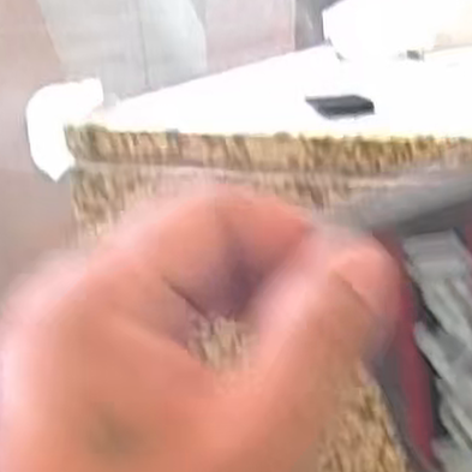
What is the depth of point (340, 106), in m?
0.450
